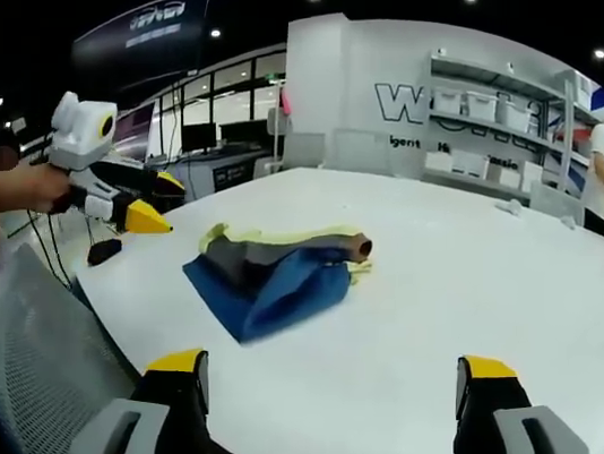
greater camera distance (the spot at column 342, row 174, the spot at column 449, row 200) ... The spot at column 342, row 174
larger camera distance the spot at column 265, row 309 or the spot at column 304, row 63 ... The spot at column 304, row 63
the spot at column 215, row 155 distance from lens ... 248 centimetres
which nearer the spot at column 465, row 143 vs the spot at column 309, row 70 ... The spot at column 465, row 143
